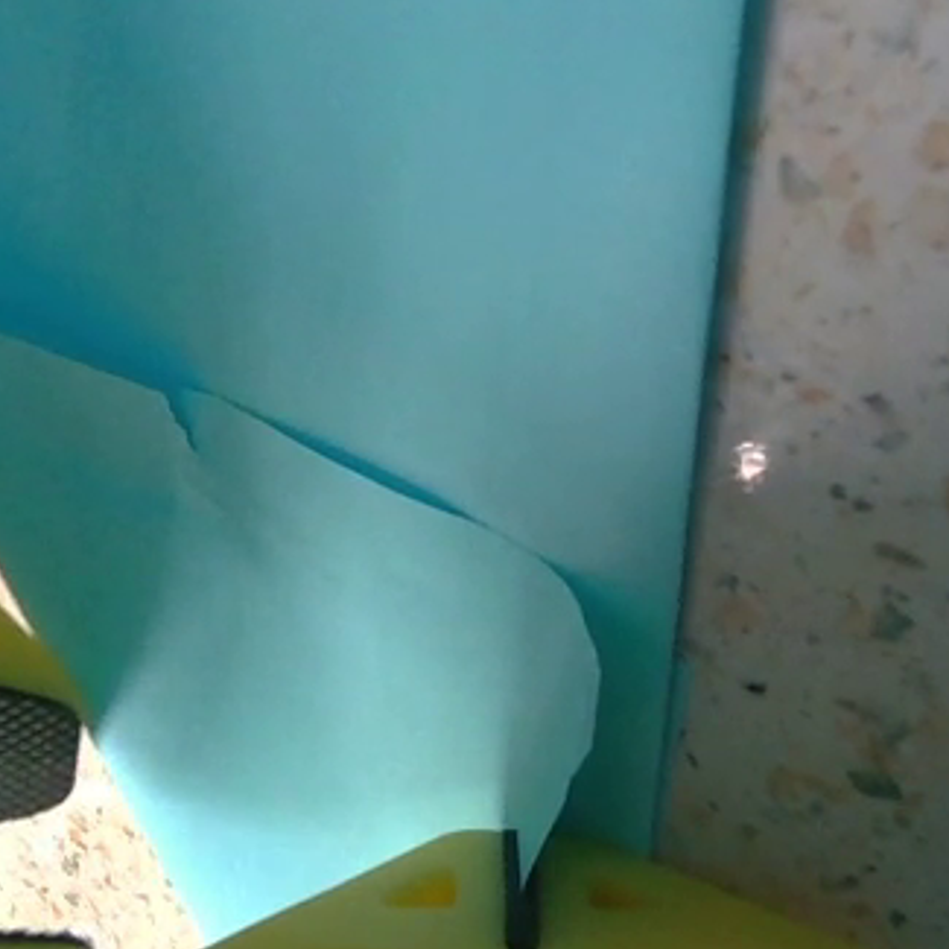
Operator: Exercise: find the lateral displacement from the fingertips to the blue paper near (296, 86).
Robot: left: 1.6 cm
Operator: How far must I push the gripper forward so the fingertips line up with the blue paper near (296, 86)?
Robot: 1.3 cm
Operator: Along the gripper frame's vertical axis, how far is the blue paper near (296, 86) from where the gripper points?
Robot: up: 6.1 cm
